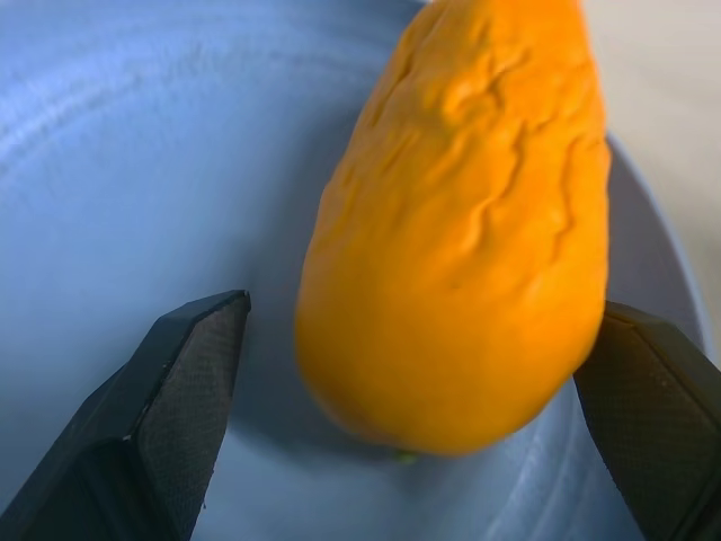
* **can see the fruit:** yes
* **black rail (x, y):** not in this picture
